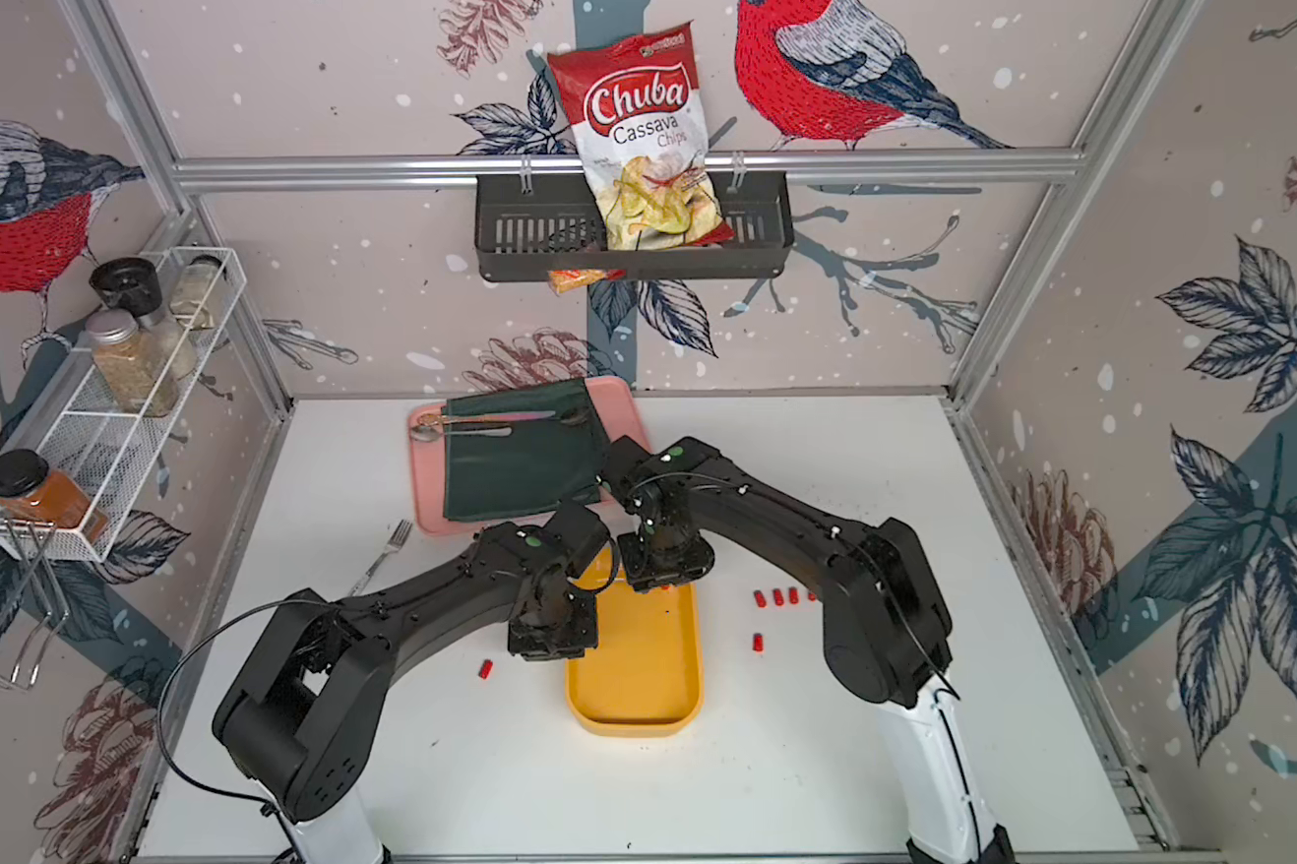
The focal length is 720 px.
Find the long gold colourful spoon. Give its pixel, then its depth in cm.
(429, 415), 120.7 cm
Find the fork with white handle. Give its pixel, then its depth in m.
(398, 538), 1.052 m
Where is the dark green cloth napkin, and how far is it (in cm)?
(480, 471), 112.2 cm
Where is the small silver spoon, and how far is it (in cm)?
(422, 431), 116.6 cm
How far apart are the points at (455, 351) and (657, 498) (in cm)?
62.7
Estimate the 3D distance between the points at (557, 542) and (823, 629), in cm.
27.0
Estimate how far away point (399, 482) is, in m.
1.115
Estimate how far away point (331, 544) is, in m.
1.043
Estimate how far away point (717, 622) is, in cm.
97.8
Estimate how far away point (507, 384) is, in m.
1.264
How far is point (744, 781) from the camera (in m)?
0.835
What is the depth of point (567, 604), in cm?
76.6
